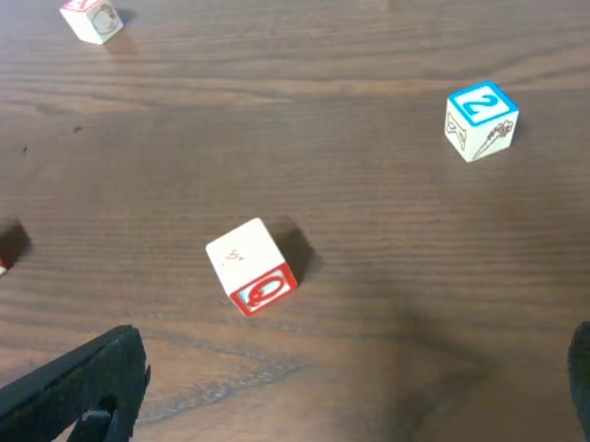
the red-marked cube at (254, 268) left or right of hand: left
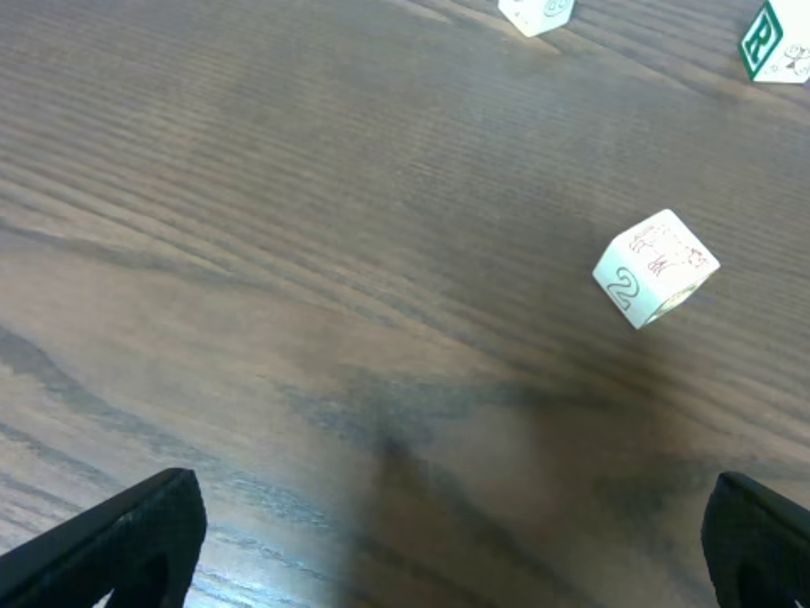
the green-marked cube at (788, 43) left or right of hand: right
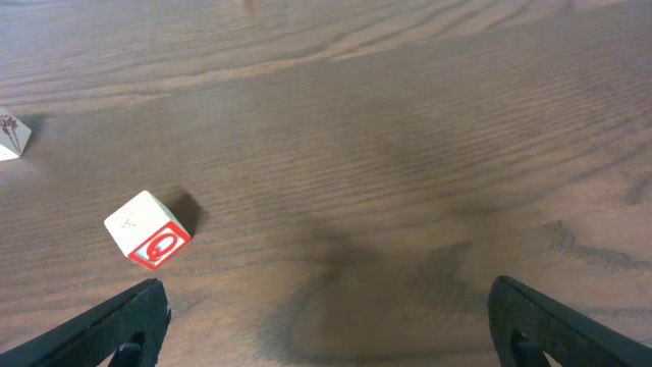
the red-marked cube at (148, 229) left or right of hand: left
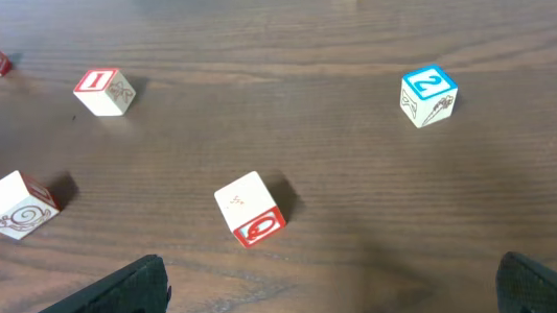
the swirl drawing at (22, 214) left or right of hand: left
